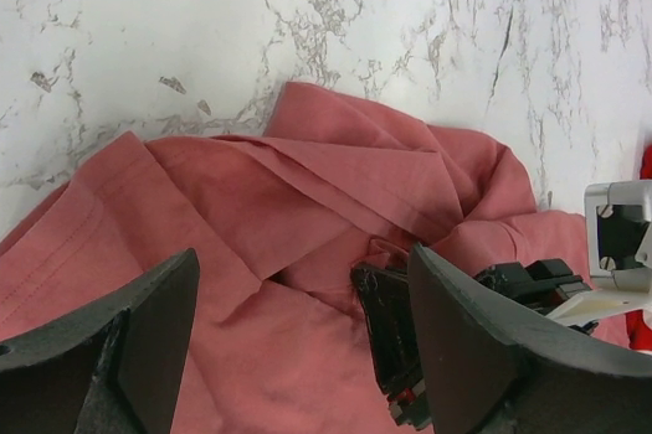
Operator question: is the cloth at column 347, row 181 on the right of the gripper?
yes

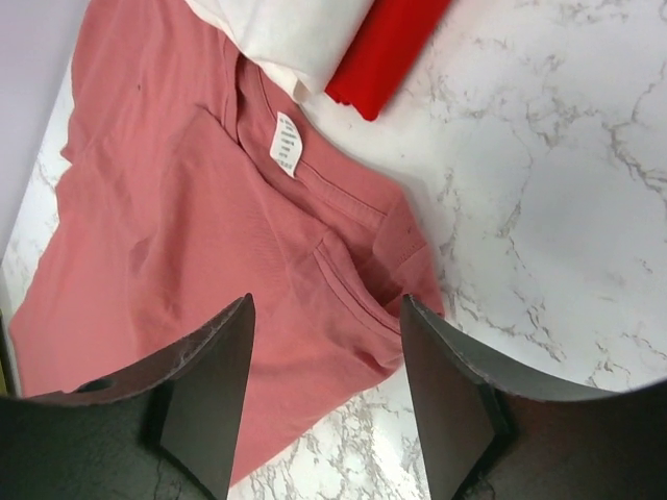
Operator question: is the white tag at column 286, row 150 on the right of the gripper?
no

